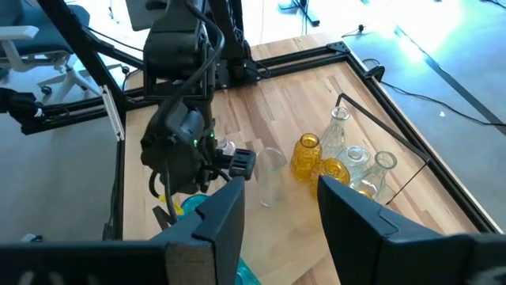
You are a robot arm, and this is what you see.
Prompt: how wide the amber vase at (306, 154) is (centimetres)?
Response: about 5.1 cm

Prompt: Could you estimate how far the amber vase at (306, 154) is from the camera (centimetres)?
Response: about 49.8 cm

